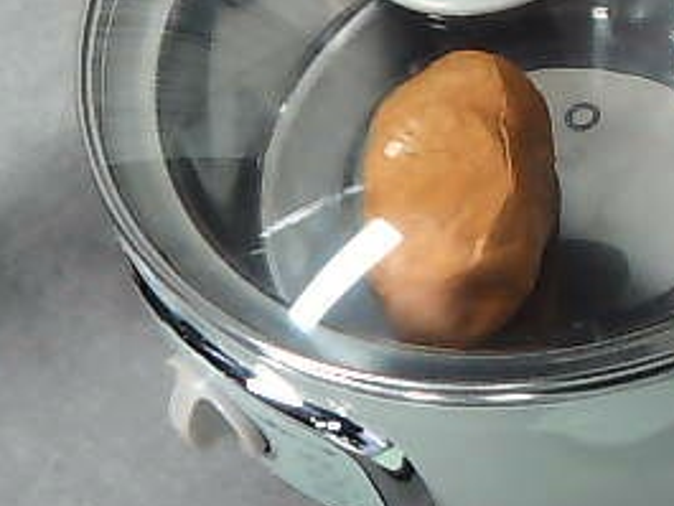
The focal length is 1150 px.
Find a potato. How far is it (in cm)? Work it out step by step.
Location: (461, 146)
Endpoints: (364, 199), (558, 199)
Apparent size = 558 − 364 = 194 px
Real size ≈ 5.8 cm
Distance = focal length × real size ÷ apparent size = 1150 × 5.8 ÷ 194 = 34.4 cm
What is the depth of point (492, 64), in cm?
33.9
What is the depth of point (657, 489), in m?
0.302
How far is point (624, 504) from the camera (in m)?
0.308
